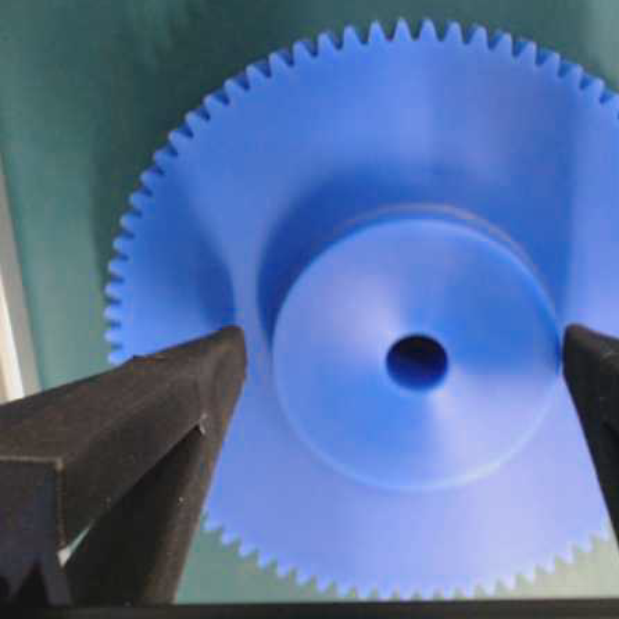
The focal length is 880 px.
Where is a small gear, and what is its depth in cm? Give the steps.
Position in the image: (417, 170)
Edge pixels: (271, 565), (541, 50)
Size in the image = √((541 − 271)² + (565 − 50)²) = 581 px
Physical size ≈ 11.9 cm
Distance from the camera = focal length × physical size ÷ size in the image = 880 × 11.9 ÷ 581 = 18.0 cm
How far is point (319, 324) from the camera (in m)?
0.166
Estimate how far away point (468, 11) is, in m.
0.175
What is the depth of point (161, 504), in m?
0.134
